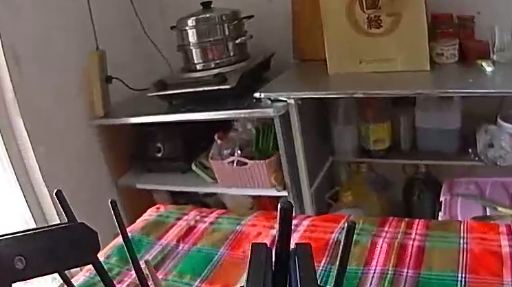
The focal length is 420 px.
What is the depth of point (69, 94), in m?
1.313
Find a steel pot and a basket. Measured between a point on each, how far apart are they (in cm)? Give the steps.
Steel pot: at (211, 38), depth: about 132.5 cm
Basket: at (238, 171), depth: about 129.4 cm
Gap across the image: about 43.7 cm
Depth gap = 132.5 - 129.4 = 3.1 cm
Straight-line distance = sqrt(gap across the image^2 + depth gap^2) = sqrt(43.7^2 + 3.1^2) = 43.8 cm
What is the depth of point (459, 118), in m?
1.305
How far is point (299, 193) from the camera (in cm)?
128.9
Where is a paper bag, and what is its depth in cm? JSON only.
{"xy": [372, 7], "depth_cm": 115.0}
